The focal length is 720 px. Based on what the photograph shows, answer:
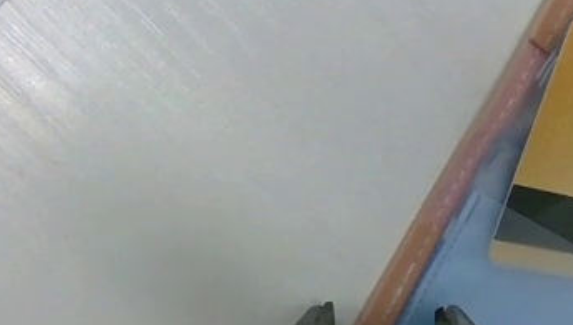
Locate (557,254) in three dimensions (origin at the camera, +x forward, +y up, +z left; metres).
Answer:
(0.149, -0.020, -0.059)

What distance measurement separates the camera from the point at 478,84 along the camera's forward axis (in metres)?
0.15

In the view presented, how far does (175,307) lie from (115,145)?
0.110 ft

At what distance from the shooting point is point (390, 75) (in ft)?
0.47

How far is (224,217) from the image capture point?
0.14m

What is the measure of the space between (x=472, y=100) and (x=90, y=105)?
74 mm

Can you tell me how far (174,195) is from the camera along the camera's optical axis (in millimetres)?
141

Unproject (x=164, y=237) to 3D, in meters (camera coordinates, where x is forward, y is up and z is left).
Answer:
(0.142, -0.015, 0.023)

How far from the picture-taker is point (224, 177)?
0.466 ft

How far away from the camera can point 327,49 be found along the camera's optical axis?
0.14 meters

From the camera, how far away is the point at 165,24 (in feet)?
0.44

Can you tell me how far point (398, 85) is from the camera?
0.14 meters

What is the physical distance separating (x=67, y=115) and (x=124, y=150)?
0.036 feet

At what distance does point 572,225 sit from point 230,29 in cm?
8.1

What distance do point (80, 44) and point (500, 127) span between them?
80 millimetres

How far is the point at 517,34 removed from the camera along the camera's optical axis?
5.75 inches

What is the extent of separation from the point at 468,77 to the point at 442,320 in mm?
51

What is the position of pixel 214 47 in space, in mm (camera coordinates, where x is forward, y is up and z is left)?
(137, 21, 12)
